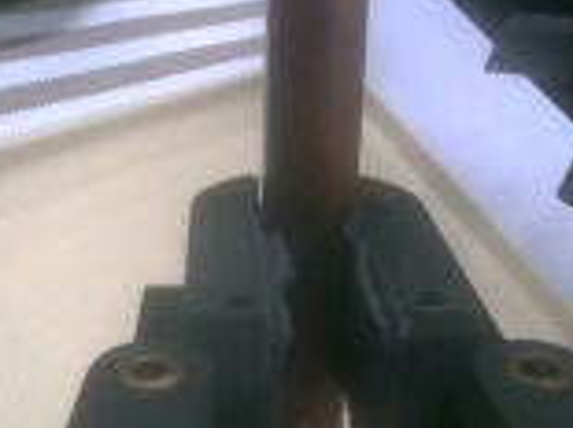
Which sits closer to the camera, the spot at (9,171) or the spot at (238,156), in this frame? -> The spot at (9,171).
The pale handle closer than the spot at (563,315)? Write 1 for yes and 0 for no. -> Not in the image.
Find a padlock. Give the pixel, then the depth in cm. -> Not in frame.
